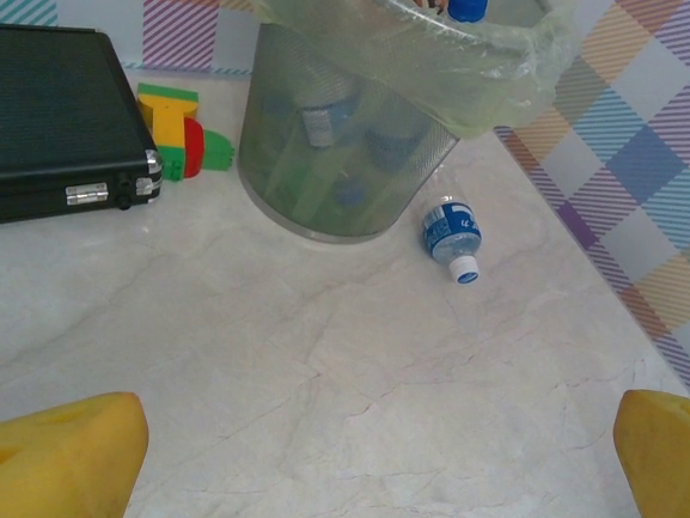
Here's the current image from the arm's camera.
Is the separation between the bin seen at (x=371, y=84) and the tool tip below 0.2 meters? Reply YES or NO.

NO

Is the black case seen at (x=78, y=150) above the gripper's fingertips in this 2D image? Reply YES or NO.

YES

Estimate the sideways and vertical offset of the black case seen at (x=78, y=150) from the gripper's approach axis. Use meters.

0.255 meters to the left, then 0.033 meters down

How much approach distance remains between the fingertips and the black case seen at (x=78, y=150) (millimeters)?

326 millimeters

